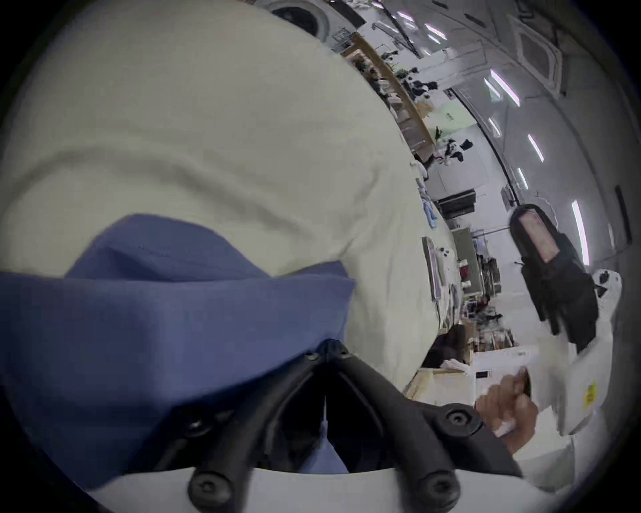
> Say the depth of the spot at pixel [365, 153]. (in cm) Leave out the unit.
27.9
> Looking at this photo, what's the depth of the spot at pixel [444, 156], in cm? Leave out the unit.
284.9
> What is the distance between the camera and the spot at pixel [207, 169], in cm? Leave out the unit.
9.1
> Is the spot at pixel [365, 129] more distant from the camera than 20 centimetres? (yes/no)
yes
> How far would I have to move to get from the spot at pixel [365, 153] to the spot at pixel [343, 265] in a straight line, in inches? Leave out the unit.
8.6
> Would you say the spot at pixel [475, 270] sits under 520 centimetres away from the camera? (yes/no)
yes
